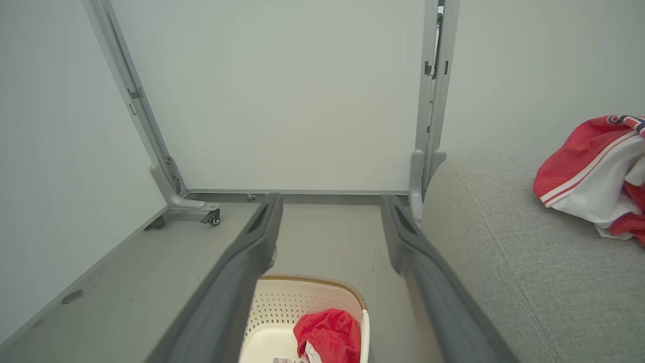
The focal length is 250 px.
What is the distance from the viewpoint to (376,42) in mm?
688

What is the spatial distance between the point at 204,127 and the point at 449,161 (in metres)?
0.82

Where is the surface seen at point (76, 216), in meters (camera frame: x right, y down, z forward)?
(-0.677, 0.096, 0.662)

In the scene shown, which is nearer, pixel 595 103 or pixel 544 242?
pixel 544 242

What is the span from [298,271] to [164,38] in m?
0.85

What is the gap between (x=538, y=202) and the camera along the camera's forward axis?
1.081 ft

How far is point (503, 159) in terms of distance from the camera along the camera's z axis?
0.45 metres

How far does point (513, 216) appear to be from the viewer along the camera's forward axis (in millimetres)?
327

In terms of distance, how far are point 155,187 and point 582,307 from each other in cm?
110.2

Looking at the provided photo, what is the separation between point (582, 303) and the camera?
0.704 ft

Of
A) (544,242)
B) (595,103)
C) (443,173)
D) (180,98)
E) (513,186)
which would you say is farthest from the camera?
(180,98)

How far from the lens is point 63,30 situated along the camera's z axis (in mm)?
610

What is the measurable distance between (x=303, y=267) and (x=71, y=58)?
0.86 metres

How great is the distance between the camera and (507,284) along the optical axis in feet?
0.88

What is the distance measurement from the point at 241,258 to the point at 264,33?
0.81 m

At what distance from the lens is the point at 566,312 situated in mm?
216

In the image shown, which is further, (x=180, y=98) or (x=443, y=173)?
(x=180, y=98)

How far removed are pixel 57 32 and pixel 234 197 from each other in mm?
762

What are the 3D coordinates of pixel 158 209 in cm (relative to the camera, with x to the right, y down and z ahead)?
(-61.1, 10.6, 92.2)

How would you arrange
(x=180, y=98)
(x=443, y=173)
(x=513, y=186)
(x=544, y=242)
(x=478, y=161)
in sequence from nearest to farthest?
(x=544, y=242) < (x=513, y=186) < (x=478, y=161) < (x=443, y=173) < (x=180, y=98)

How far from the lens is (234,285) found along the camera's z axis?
0.07 meters

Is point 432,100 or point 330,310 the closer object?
point 330,310

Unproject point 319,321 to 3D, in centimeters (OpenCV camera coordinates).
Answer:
(-0.3, 29.0, 51.1)
